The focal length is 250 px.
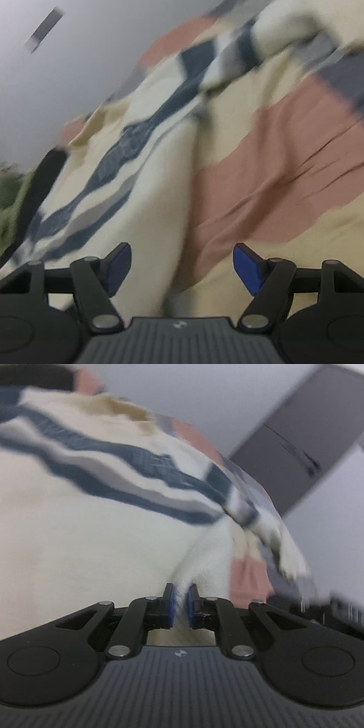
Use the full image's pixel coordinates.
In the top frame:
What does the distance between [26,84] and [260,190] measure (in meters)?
1.989

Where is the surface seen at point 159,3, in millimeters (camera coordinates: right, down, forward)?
(-148, -1180, 1393)

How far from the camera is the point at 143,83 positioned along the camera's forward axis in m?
0.555

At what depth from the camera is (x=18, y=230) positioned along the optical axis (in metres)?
0.672

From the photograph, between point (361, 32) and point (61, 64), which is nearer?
point (361, 32)

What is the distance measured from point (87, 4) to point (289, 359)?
1.882 meters

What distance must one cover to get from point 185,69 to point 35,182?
593 millimetres

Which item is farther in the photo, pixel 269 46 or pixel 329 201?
pixel 269 46

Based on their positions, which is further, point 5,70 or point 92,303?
point 5,70

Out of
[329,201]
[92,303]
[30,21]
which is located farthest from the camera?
[30,21]

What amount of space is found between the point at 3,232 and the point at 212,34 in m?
0.846

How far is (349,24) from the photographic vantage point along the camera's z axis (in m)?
0.237

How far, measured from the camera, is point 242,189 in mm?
246

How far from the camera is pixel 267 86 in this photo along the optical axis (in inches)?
11.92

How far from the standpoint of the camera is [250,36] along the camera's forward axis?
1.090ft

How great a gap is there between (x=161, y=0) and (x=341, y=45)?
1.560m

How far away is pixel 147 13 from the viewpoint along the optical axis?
1.434m

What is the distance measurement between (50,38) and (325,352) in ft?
6.465

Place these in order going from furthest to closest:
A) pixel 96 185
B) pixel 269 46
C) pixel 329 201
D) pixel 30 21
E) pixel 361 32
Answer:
pixel 30 21
pixel 96 185
pixel 269 46
pixel 361 32
pixel 329 201

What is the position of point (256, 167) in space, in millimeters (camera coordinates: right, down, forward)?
(74, -14, 247)

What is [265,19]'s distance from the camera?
1.035ft

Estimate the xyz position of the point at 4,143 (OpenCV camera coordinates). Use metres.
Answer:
(-1.543, -0.346, 1.835)

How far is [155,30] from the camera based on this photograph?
151.6 centimetres
